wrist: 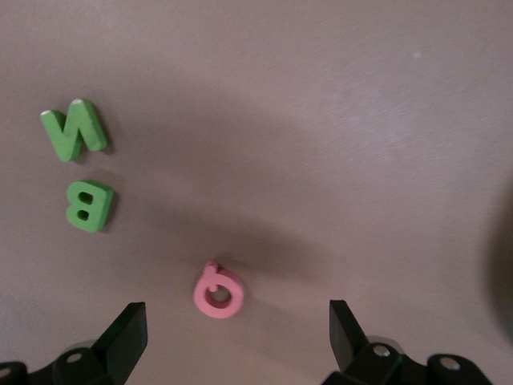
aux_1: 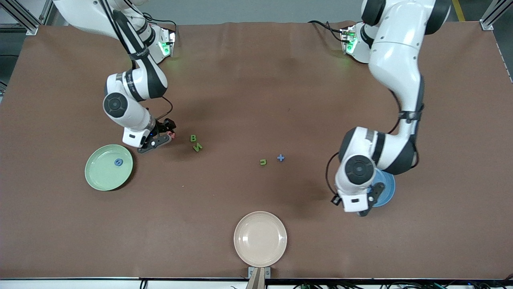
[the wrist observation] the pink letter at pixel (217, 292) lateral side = left
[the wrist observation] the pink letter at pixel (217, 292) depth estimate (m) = 0.209
